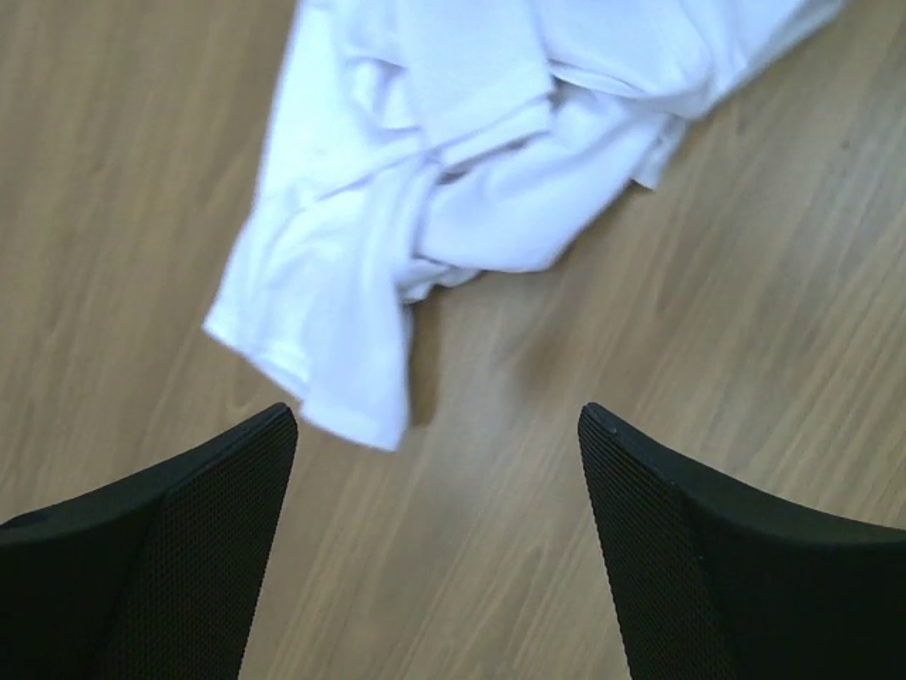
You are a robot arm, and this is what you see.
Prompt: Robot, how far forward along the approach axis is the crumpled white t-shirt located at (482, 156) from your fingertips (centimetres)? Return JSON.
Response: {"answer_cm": 17.5}

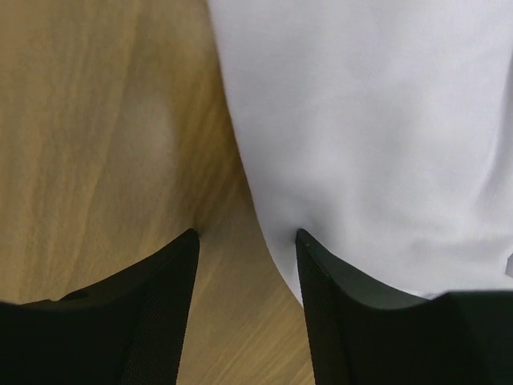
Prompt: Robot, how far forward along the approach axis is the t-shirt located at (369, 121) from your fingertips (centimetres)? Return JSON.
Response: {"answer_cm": 2.2}

